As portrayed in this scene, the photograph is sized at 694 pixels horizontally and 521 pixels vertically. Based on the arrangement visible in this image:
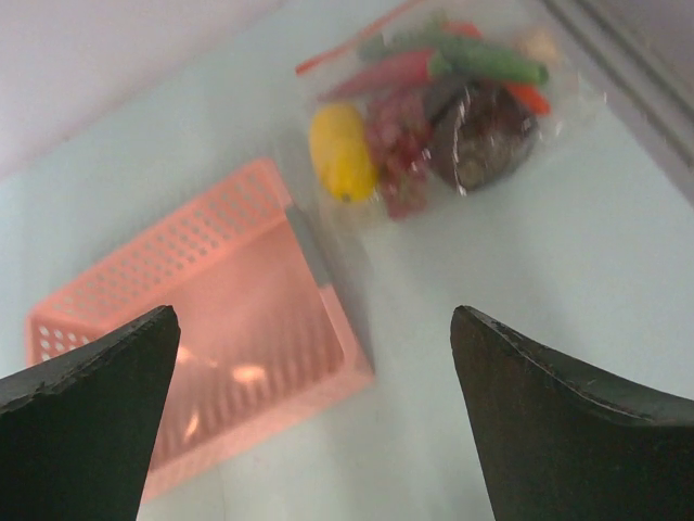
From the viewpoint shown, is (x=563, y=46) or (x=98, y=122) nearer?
(x=563, y=46)

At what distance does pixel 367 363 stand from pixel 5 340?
1.586 feet

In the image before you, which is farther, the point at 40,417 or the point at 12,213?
the point at 12,213

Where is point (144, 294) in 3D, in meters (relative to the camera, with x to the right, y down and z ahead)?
(-0.213, 0.036, 0.477)

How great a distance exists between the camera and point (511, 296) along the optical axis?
1.199ft

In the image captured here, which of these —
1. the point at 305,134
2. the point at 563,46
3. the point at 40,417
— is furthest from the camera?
the point at 305,134

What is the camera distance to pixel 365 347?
0.390m

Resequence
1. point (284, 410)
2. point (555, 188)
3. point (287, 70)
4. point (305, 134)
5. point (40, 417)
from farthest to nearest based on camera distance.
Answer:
point (287, 70) > point (305, 134) > point (555, 188) > point (284, 410) > point (40, 417)

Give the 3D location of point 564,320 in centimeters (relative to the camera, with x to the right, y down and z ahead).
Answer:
(15.7, 4.4, 34.7)

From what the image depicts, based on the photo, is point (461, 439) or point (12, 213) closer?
point (461, 439)

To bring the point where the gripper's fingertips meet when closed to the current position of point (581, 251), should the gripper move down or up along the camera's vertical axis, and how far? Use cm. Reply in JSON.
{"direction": "up", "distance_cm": 2.5}

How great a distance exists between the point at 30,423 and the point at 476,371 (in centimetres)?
10.4

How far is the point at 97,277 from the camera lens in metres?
0.435

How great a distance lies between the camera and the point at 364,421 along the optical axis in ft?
1.208

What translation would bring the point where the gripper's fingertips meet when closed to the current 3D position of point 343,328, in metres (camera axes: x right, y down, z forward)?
(0.007, 0.028, 0.170)

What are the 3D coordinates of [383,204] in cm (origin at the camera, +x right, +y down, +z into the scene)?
(3.2, -5.1, 42.9)

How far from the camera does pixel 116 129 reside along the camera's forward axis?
2.067 feet

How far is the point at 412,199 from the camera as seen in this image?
412 mm

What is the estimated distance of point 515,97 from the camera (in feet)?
1.203

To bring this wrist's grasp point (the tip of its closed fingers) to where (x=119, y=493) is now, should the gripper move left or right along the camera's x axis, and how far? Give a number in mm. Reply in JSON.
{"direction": "left", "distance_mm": 41}

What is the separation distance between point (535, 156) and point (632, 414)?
36.8 centimetres

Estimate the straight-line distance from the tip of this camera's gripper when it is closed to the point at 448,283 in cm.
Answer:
25.4

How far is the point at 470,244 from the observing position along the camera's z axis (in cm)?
39.2

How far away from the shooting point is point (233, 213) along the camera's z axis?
1.432 feet

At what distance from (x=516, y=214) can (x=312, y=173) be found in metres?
0.201

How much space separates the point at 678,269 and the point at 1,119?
31.74 inches

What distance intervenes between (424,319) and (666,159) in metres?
0.219
